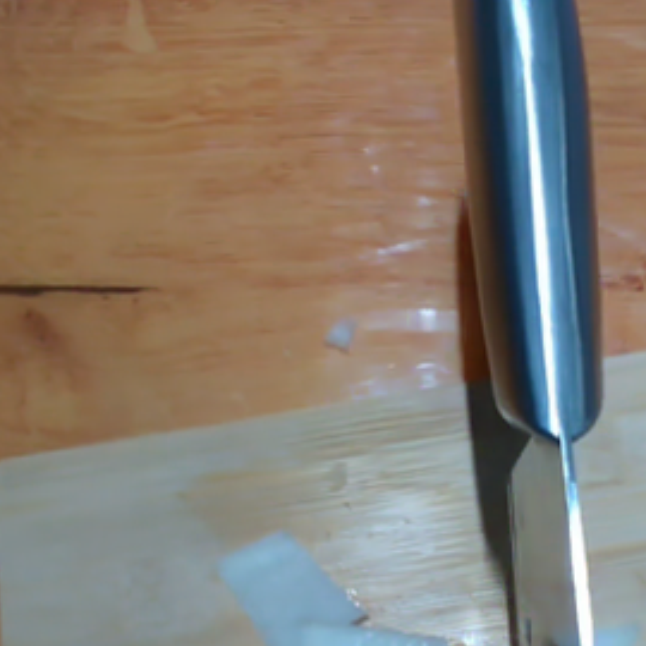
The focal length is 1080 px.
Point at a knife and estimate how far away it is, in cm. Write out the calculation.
Position in the image: (549, 233)
Edges: (493, 369), (601, 362)
Apparent size = sqrt((601 - 493)**2 + (369 - 362)**2) = 108 px
Actual size ~ 1.8 cm
Depth = focal length * actual size / apparent size = 1080 * 1.8 / 108 = 18.0 cm
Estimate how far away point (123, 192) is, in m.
0.349
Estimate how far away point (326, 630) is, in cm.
28.0
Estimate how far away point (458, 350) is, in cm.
32.7
